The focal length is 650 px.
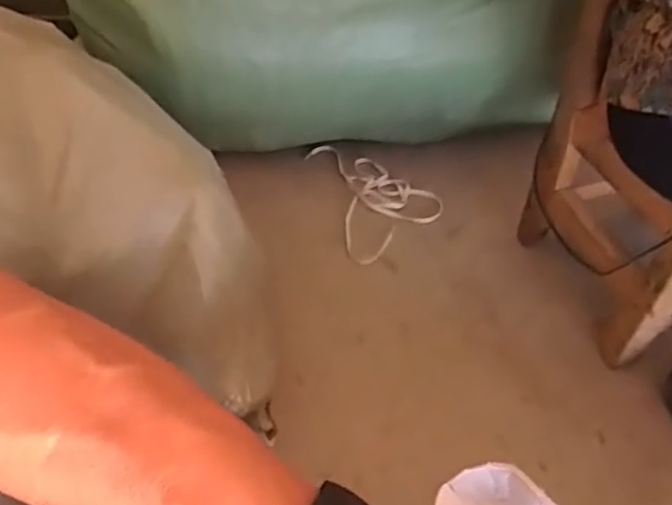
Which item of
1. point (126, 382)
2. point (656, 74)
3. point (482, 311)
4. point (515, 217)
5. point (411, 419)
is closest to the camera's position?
point (126, 382)

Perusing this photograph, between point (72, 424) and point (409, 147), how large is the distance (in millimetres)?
1066

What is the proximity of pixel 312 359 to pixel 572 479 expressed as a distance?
1.168 feet

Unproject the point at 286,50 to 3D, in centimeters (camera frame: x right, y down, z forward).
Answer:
(-7.1, -28.9, 94.1)

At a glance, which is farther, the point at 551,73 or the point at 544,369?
the point at 551,73

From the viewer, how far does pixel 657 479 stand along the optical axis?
2.592 feet

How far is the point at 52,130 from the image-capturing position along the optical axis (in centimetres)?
60.7

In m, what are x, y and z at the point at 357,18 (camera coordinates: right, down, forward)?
(0.031, -0.329, 0.921)

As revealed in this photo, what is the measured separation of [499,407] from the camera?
858 millimetres

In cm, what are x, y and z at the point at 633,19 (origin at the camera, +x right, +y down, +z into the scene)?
(30.9, -24.2, 68.1)

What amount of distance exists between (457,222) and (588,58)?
0.346m

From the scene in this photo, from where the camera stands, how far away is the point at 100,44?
3.267 feet

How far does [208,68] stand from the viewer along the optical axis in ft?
3.180

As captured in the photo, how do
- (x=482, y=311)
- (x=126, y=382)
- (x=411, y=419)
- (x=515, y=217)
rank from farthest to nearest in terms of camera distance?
(x=515, y=217) > (x=482, y=311) > (x=411, y=419) > (x=126, y=382)

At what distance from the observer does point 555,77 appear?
1.036 meters

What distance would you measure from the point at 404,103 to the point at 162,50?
38.4 cm

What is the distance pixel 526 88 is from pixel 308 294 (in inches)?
19.19

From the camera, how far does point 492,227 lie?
1075 mm

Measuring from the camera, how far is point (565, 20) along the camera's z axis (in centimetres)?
96.9

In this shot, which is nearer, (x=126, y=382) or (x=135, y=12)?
(x=126, y=382)

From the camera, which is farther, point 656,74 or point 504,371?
point 504,371

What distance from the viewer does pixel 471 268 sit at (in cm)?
100.9

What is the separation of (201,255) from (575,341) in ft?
1.842
